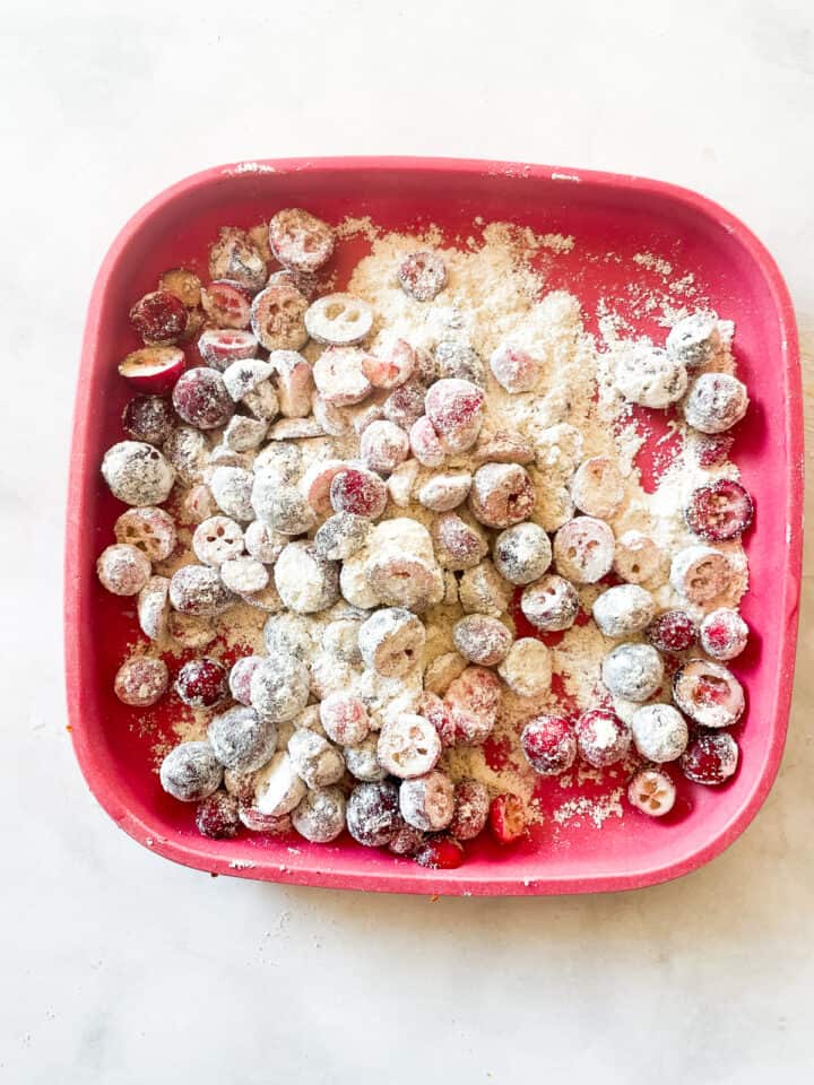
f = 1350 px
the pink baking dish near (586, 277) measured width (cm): 22
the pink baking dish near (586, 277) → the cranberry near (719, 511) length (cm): 8
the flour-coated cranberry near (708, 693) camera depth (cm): 36
